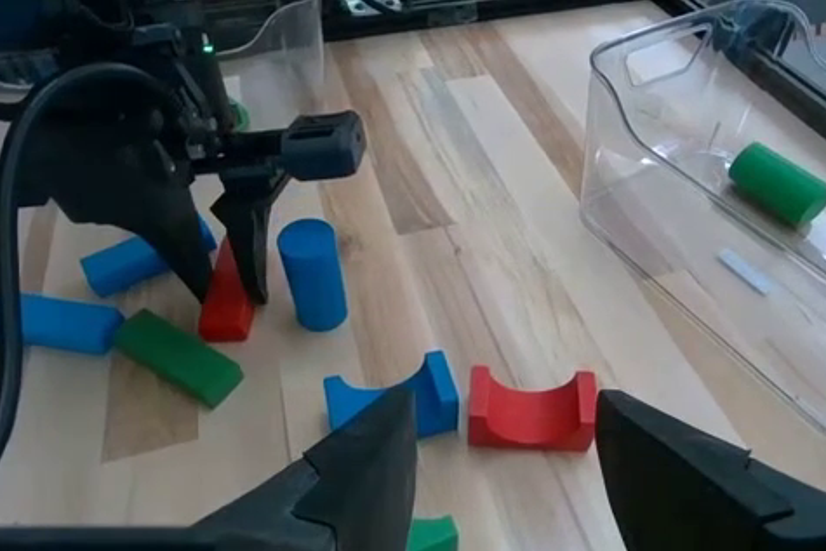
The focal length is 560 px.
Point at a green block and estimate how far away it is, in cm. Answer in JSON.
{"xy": [157, 345], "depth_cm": 30.1}
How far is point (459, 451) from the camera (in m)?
0.280
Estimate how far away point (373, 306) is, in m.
0.338
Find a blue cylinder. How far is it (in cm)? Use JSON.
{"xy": [306, 238], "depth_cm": 28.5}
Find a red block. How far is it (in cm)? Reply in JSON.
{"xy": [543, 421], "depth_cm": 27.9}
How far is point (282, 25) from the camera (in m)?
0.519
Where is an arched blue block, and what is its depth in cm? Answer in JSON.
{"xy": [432, 383], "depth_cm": 27.4}
